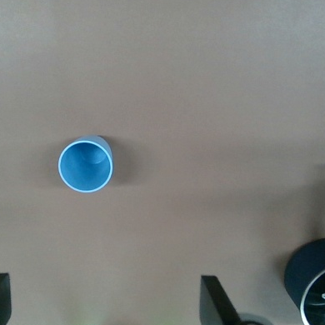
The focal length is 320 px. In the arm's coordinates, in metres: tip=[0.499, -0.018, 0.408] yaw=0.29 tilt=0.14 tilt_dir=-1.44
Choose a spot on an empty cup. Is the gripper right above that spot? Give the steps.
Empty cup: at (85, 165)
Where the gripper would land: (125, 139)
Offset right in the image ≈ -0.071 m
Offset up in the image ≈ -0.041 m
Image right, in the arm's axes = (cos(yaw), sin(yaw)) = (cos(0.29), sin(0.29)) = (0.958, 0.286)
Image up, in the arm's axes = (-sin(yaw), cos(yaw)) = (-0.286, 0.958)
Move = offset right × image right + offset up × image up = -0.071 × (0.958, 0.286) + (-0.041) × (-0.286, 0.958) = (-0.056, -0.060) m
Goal = tip + move = (0.499, -0.018) + (-0.056, -0.060) = (0.443, -0.078) m
Distance to move = √((-0.056)² + (-0.060)²) = 0.082 m
Lined up (within 0.02 m)? 0.082 ≥ 0.02, so no
